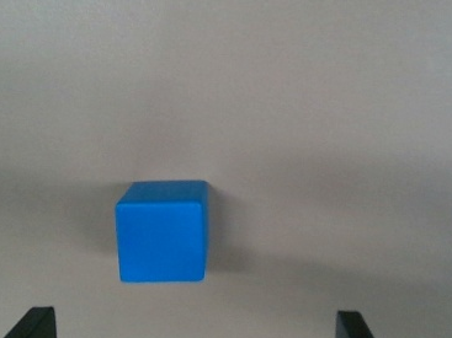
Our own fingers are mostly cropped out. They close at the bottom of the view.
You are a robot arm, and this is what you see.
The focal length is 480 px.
Operator: Please estimate how far the blue block lies ahead of the gripper tips along its pointing axis.
Robot: 104 mm.
Operator: Need the left-right offset of the blue block wrt the fingertips.
Robot: Left: 29 mm.
Operator: How should the TCP move vertically in its camera image, up or down, to point straight at the blue block?
Robot: Up.
